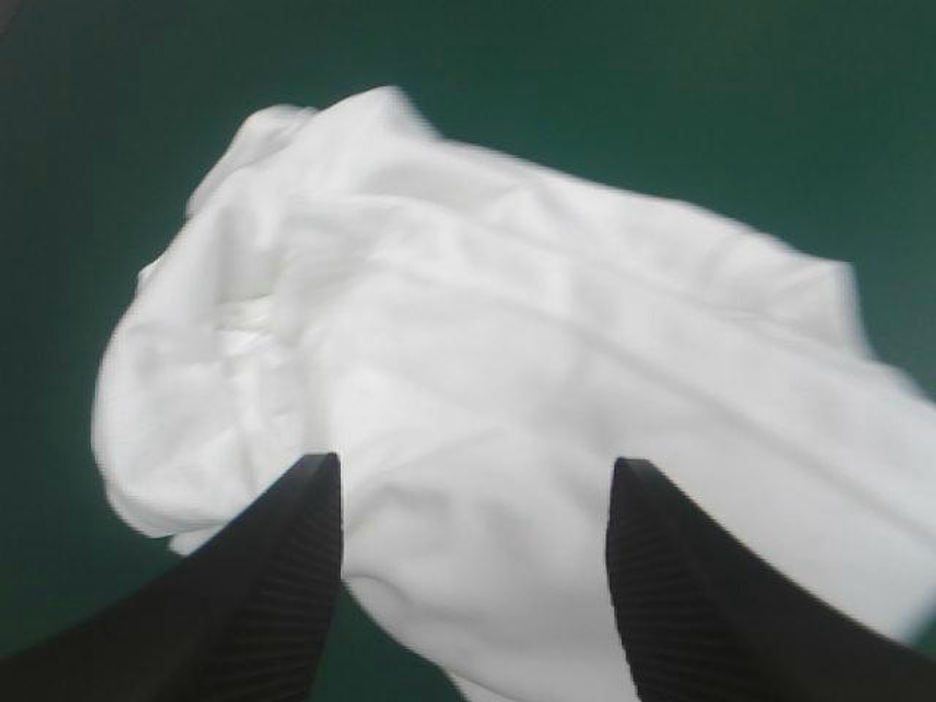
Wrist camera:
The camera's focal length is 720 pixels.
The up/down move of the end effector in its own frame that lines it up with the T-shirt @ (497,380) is 3.7cm down.
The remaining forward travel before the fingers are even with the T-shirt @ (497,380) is 12.5cm.
